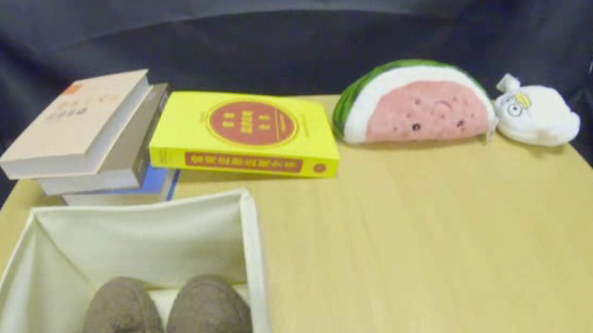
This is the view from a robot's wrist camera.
Question: How long is the yellow book at (224,132)? A rough figure will do.
Answer: 27 cm

Question: distance camera the storage box at (172,241)
A rough figure will do.
Answer: 28 cm

Question: Any idea how far the yellow book at (224,132) is from the brown fuzzy shoe at (123,330)? A rough figure will do.
Answer: 34 cm

